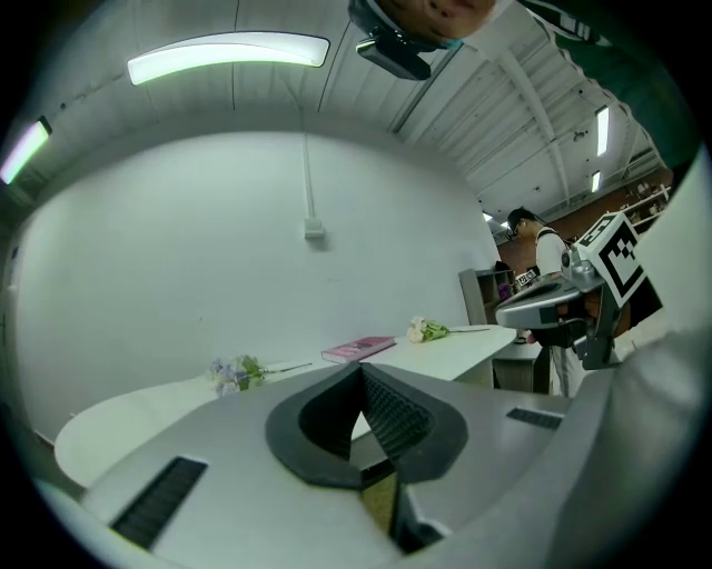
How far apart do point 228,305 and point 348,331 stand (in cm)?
52.5

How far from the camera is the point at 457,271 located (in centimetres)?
113.6

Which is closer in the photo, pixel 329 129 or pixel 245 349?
pixel 245 349

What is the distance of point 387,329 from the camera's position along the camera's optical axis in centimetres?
81.1

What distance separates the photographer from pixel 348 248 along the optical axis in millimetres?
851

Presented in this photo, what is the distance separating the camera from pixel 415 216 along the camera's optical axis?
111.7 centimetres

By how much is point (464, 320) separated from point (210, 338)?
142.1 cm

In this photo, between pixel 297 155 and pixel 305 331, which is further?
pixel 297 155

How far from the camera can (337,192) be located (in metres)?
0.925

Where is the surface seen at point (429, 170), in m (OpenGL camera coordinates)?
(0.730, 1.111, -1.417)

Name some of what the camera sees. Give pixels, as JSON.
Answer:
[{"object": "pink book", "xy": [358, 349]}]

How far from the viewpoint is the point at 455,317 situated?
1.006 metres

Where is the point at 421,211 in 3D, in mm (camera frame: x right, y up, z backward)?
(481, 525, -1156)

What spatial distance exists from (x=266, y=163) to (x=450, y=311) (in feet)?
4.806

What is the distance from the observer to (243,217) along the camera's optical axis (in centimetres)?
68.9

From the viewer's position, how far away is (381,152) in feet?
3.975

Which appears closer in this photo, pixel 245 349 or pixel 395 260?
pixel 245 349

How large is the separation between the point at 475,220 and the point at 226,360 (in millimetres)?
2221
